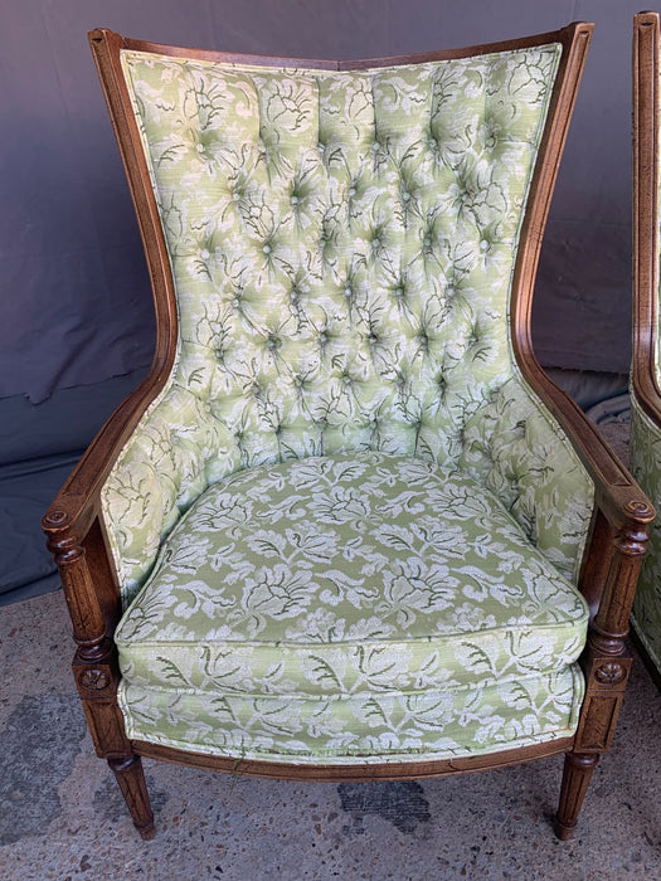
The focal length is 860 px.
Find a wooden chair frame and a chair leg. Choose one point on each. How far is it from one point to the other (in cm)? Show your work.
Wooden chair frame: pixel (100, 457), depth: about 108.9 cm
Chair leg: pixel (573, 791), depth: about 113.3 cm
Gap in the image plane: about 75.1 cm
Depth gap = 113.3 - 108.9 = 4.4 cm
Total distance = sqrt(gap in the image plane^2 + depth gap^2) = sqrt(75.1^2 + 4.4^2) = 75.2 cm
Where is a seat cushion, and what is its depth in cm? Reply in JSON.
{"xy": [350, 614], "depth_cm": 103.5}
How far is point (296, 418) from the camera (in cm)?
141.4
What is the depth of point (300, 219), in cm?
135.5
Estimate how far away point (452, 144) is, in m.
1.296
